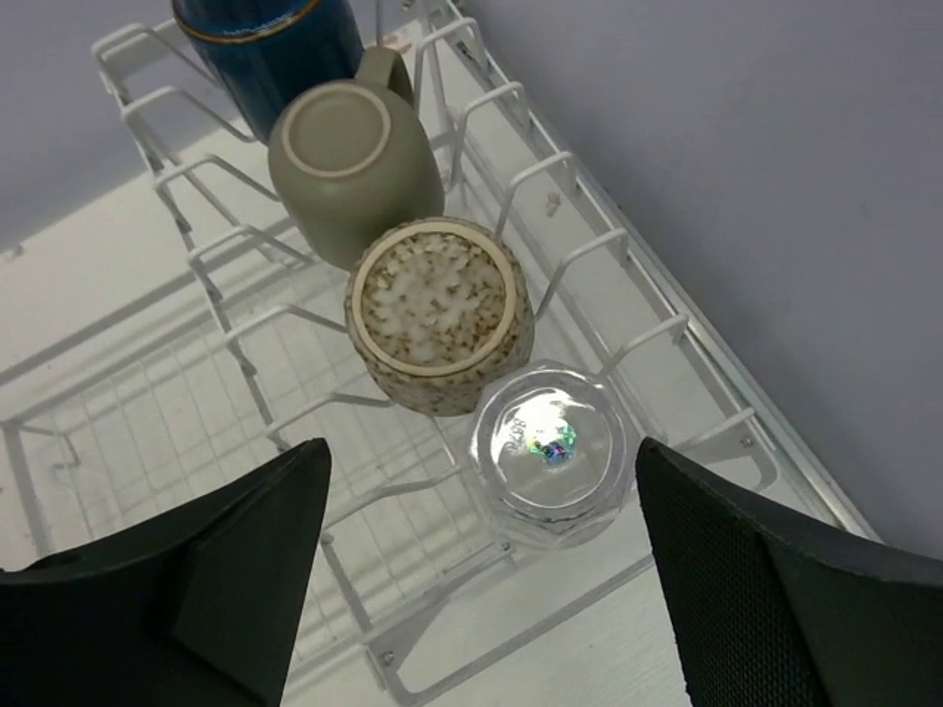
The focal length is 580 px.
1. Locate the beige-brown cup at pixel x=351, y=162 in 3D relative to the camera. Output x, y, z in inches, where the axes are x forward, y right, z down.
(8.1, -1.8, -2.8)
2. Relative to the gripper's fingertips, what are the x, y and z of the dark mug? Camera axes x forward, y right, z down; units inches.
(2.6, -3.1, -5.3)
